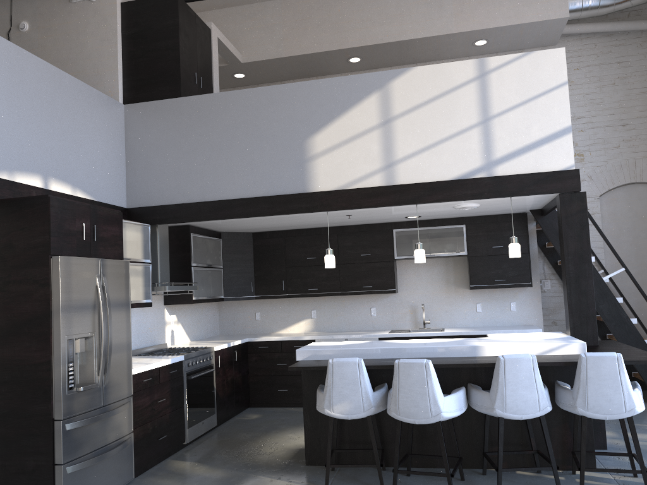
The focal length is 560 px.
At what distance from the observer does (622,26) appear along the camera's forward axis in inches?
283

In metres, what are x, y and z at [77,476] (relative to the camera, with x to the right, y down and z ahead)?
(-1.67, 1.53, 3.79)

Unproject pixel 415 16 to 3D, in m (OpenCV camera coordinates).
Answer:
(1.18, -3.01, 7.19)

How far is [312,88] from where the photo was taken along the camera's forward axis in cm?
545

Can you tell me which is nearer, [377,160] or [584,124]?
[377,160]

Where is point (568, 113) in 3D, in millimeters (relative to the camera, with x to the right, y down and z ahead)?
(2154, -1207, 4928)

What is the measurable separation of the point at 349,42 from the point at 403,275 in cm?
314

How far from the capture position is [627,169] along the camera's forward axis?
7.31 m

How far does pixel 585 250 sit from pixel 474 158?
124cm

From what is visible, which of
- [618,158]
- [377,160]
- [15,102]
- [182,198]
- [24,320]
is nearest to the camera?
[24,320]

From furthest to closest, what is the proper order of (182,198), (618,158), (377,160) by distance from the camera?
(618,158) → (182,198) → (377,160)

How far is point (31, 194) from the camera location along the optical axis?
4.45m

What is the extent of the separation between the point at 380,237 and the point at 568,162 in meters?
2.78

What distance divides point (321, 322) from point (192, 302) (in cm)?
198

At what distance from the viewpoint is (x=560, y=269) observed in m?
7.34

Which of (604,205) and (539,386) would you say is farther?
(604,205)

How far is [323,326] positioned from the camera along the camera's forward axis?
7.66 meters

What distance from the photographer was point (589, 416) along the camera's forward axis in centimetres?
377

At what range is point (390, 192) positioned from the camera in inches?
205

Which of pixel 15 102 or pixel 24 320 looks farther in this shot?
pixel 15 102

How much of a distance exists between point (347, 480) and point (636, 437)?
6.66 feet

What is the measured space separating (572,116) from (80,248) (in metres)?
6.39

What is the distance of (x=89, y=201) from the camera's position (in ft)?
17.0
